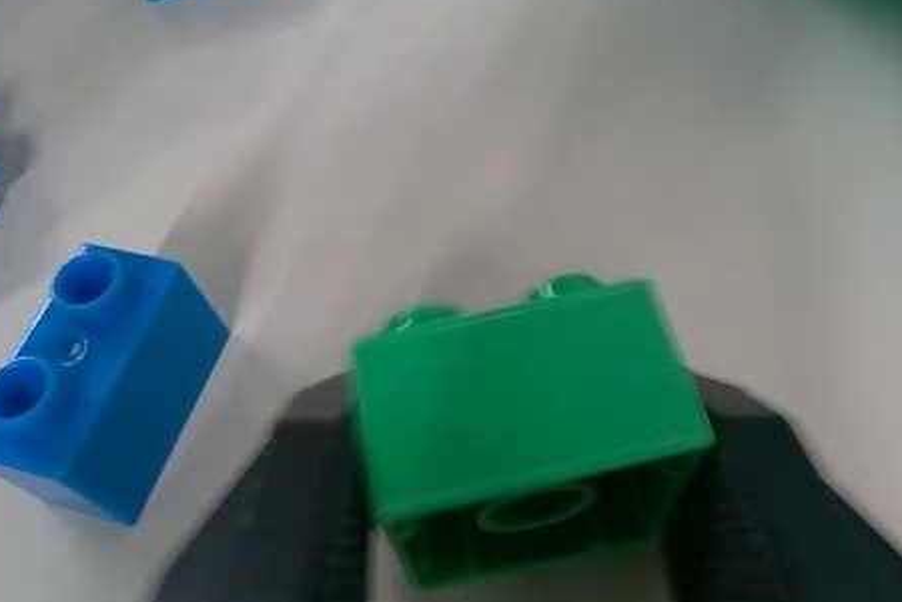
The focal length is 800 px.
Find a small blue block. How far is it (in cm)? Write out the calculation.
Location: (81, 416)
Opposite edges: (24, 338), (185, 419)
Span in pixels = √((185 − 24)² + (419 − 338)²) = 180 px
Actual span ≈ 2.3 cm
Distance = focal length × actual span / span in pixels = 800 × 2.3 / 180 = 10.2 cm
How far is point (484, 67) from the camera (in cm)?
14.4
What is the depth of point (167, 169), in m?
0.139
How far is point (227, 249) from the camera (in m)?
0.129
